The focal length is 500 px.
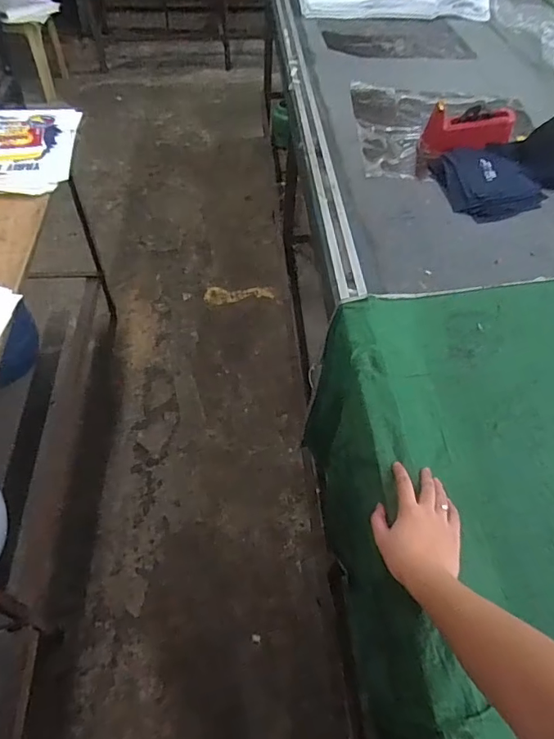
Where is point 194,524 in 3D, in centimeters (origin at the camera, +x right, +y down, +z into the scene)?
(-24.5, 46.0, 148.1)

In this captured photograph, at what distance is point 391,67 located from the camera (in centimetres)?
150.5

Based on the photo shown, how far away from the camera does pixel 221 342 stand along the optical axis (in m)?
1.922

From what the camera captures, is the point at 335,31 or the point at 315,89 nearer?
the point at 315,89

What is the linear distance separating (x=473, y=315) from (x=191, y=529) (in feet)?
3.323

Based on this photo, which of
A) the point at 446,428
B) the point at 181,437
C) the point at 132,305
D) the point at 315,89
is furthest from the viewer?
the point at 132,305

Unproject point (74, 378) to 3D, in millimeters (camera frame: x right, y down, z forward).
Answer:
(-689, 32, 1691)

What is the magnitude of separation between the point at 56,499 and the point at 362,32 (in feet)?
6.033

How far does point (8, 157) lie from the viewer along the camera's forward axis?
1261 mm

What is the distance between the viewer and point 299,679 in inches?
49.73

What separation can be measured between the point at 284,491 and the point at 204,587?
1.180 feet

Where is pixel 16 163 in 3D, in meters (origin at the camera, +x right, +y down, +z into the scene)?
(-0.652, -0.515, 1.247)

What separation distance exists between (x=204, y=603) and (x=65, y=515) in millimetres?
490

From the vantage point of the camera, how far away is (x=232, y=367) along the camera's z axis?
185.7cm

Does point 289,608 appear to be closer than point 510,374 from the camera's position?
No

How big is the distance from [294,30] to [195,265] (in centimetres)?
96.4

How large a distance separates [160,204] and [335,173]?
1.531 m

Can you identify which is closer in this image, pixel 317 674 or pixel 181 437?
pixel 317 674

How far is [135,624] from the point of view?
4.300ft

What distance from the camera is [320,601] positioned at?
133.8 centimetres

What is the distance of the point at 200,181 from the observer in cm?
254.4

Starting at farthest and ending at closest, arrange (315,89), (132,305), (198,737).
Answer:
(132,305) > (315,89) > (198,737)

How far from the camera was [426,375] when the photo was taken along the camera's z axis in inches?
31.23
